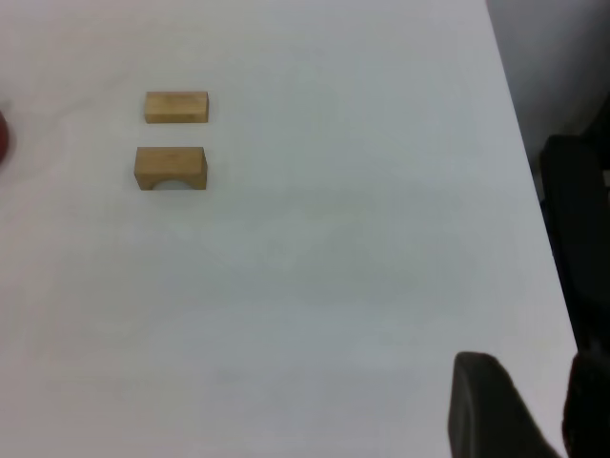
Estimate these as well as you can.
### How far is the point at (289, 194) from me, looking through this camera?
Roughly 548 mm.

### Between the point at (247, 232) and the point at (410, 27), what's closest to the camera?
The point at (247, 232).

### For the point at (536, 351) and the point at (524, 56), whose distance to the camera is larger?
The point at (524, 56).

